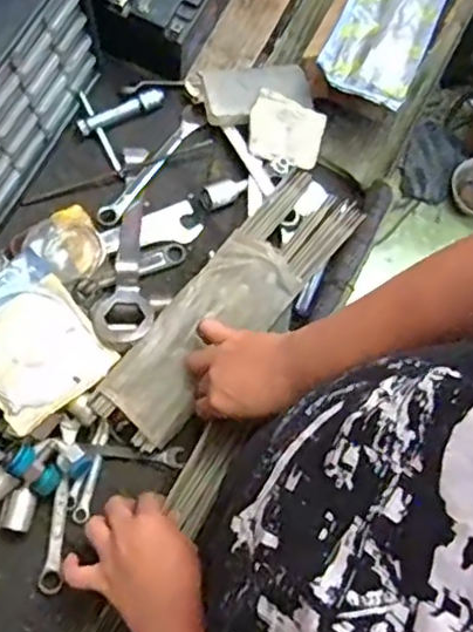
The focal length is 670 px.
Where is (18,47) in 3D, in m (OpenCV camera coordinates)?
(-0.209, -0.256, 0.608)

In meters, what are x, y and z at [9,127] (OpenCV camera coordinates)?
(-0.232, -0.193, 0.660)

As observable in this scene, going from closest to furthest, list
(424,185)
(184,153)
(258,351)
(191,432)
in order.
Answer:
1. (258,351)
2. (191,432)
3. (184,153)
4. (424,185)

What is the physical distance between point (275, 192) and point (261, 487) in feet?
1.381

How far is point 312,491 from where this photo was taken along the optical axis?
1.213ft

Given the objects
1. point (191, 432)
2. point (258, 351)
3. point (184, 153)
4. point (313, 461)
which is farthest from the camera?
point (184, 153)

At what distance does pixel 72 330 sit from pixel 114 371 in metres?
0.066

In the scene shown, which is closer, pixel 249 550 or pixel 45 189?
pixel 249 550

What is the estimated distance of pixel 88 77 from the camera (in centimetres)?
76.8

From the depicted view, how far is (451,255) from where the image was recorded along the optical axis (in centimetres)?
49.7

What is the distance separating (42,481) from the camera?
0.672 meters

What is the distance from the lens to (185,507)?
0.684 m

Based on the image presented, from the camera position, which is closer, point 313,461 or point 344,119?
point 313,461

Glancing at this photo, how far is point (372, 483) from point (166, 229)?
1.579ft

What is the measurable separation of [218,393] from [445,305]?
225 mm

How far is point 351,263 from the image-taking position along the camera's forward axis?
0.737 m

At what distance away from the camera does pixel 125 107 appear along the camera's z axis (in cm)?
76.6

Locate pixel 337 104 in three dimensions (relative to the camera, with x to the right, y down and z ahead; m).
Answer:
(0.122, -0.256, 0.796)

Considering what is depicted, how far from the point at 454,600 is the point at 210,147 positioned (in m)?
0.603

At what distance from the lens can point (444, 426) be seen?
31.4cm

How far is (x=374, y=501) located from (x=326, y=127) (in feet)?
1.780

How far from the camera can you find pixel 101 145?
0.772 meters
